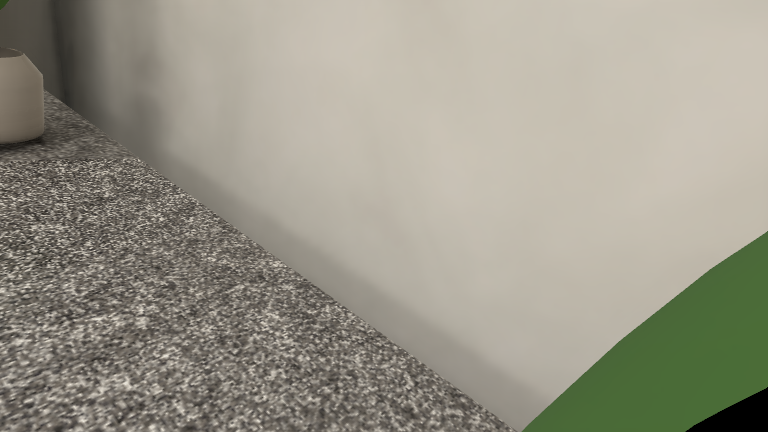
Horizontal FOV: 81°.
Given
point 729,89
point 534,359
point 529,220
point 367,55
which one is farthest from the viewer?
point 367,55

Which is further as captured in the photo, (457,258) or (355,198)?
(355,198)

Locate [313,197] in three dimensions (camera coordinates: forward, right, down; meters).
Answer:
(0.913, -0.144, -0.038)

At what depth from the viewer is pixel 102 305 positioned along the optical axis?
548 millimetres

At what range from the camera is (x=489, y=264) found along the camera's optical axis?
685mm

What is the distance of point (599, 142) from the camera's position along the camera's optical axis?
1.800 ft

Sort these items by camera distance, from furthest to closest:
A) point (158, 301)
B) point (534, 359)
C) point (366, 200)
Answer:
point (366, 200) > point (534, 359) > point (158, 301)

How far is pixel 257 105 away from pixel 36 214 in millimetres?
446

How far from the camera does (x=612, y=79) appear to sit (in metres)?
0.525

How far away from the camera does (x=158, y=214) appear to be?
30.19 inches

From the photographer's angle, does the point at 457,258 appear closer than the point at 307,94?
Yes

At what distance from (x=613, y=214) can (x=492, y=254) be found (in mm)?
181

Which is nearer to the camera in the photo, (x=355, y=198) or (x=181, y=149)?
(x=355, y=198)

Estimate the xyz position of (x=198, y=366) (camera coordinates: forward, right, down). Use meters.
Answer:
(0.492, -0.203, 0.165)

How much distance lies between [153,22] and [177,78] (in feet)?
0.547

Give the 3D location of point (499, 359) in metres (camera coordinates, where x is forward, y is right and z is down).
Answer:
(0.711, 0.183, 0.227)

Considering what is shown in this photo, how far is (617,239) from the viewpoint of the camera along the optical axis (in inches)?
22.04

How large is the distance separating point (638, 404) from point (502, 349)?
0.734 meters

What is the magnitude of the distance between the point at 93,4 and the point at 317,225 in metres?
1.103

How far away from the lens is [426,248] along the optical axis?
75.6 centimetres

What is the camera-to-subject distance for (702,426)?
0.075m

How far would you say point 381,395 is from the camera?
0.503 meters

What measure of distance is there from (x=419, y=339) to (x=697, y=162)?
510mm
